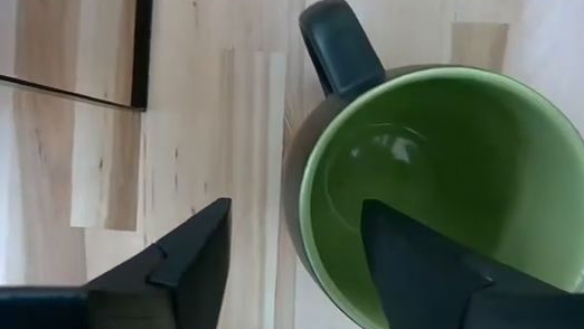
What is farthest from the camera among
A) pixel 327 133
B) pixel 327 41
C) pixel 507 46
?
pixel 507 46

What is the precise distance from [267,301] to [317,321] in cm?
3.2

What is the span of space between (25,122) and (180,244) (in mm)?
214

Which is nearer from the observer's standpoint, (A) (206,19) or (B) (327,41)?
(B) (327,41)

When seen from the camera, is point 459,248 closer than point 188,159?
Yes

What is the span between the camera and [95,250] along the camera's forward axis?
8.77 inches

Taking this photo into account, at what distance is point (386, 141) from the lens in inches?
8.02

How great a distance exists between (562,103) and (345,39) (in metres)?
0.163

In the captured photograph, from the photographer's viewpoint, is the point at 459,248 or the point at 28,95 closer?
the point at 459,248

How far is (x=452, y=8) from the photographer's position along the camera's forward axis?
8.42 inches

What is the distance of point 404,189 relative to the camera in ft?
0.667

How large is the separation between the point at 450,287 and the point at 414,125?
13.6 centimetres

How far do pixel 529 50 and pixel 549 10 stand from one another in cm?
2.5

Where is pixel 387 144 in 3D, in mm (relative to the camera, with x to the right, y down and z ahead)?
(53, -11, 204)

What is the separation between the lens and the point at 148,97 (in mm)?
219

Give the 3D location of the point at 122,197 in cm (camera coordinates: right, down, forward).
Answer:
(-10.7, 2.1, 22.1)

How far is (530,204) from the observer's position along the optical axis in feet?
0.421

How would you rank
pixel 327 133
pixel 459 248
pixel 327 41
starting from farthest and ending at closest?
pixel 327 41, pixel 327 133, pixel 459 248

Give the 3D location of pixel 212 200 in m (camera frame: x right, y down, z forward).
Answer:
(-0.049, 0.022, 0.220)

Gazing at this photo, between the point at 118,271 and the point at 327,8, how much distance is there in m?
0.105

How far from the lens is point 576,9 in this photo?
0.212m

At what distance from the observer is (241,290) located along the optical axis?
0.728 feet

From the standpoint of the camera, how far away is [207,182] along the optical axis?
22.0cm
